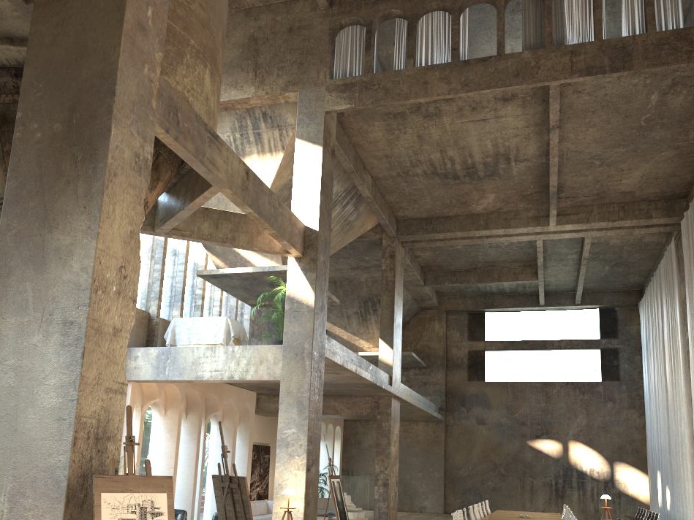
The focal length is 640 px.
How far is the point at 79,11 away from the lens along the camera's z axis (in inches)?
252

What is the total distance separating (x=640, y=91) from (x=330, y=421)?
17.0 m

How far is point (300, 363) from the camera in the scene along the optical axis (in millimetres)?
11976

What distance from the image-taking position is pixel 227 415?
17886 millimetres

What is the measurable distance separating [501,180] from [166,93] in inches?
436

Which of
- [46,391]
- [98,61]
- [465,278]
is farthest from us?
[465,278]

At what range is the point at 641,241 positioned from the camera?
69.6 feet

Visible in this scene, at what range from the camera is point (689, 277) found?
54.7 ft

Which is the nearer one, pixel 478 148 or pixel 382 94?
pixel 382 94

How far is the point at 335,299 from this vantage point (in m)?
17.6

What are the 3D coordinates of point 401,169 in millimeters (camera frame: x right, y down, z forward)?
(1406, -2315, 17146)

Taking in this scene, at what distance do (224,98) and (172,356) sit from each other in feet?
18.7

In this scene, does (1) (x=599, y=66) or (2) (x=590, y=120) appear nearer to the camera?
(1) (x=599, y=66)

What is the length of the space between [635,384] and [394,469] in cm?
1242

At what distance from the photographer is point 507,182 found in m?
17.6

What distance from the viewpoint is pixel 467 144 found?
15.8 m

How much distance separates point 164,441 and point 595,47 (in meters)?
12.4

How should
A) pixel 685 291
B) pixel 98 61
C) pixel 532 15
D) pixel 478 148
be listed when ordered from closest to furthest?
pixel 98 61 → pixel 532 15 → pixel 478 148 → pixel 685 291

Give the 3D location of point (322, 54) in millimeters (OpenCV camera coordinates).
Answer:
(-502, -4232, 14023)

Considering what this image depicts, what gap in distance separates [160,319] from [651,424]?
699 inches

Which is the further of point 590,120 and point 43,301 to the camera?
point 590,120

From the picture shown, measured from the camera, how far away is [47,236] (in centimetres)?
570

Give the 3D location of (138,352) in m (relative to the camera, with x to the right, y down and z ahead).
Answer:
(-4.45, 1.97, 13.57)
